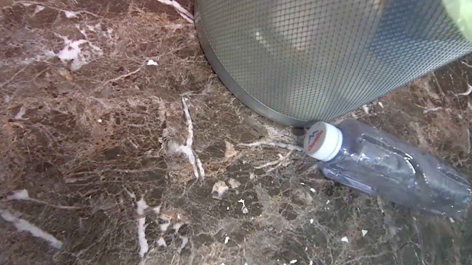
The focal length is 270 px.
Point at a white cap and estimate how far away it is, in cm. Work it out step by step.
Location: (323, 139)
Opposite edges: (306, 134), (340, 148)
Apparent span = √((340 − 306)² + (148 − 134)²) = 37 px
Actual span ≈ 3.3 cm
Distance = focal length × actual span ÷ apparent span = 270 × 3.3 ÷ 37 = 24.1 cm
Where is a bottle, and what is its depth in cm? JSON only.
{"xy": [363, 157], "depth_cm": 23.6}
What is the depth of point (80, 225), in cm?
18.8
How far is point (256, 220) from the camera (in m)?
0.237
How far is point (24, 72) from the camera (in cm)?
20.3
